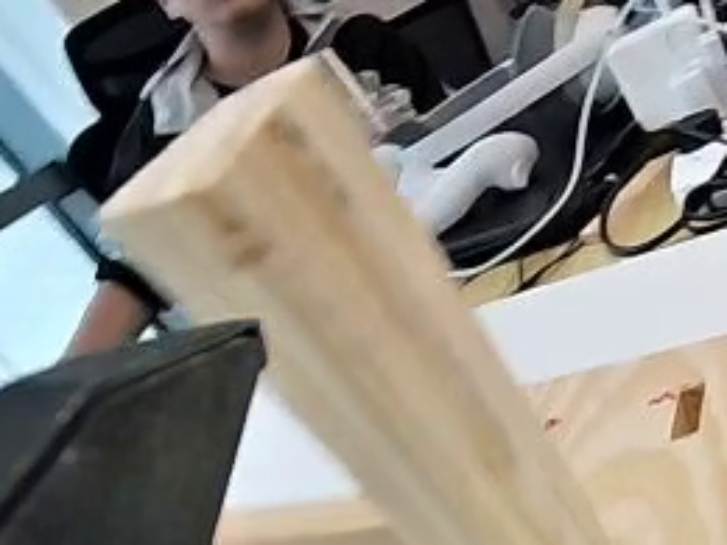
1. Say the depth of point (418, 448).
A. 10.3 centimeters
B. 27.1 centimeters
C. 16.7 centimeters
C
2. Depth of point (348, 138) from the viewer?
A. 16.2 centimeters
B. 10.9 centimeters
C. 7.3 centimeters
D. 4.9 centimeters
A
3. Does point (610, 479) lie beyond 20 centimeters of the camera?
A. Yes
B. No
A
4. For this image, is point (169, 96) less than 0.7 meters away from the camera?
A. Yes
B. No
B
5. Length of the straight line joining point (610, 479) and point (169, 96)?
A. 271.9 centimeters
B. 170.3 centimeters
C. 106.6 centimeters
C
